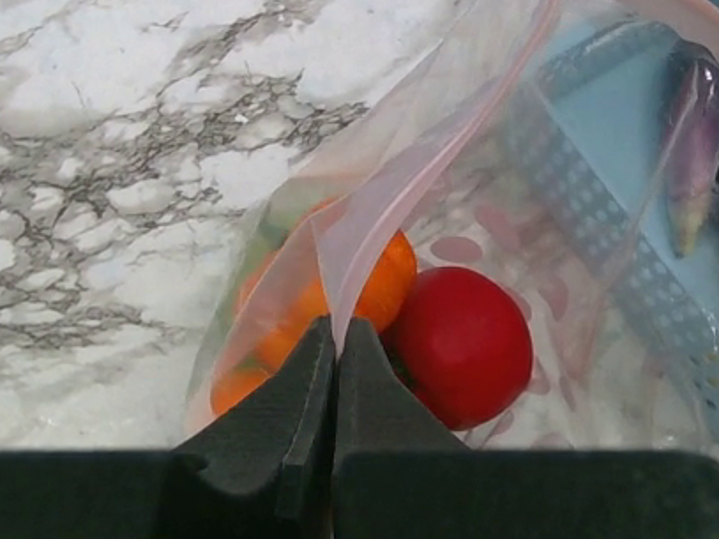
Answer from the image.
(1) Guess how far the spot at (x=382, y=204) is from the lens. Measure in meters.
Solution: 0.151 meters
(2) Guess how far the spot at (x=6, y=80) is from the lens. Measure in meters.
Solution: 0.444 meters
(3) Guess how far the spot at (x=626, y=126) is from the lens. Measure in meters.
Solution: 0.498 meters
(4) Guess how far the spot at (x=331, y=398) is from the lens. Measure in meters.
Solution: 0.103 meters
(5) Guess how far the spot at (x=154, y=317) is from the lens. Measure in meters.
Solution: 0.416 meters
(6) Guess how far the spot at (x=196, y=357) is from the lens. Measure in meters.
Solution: 0.411 meters
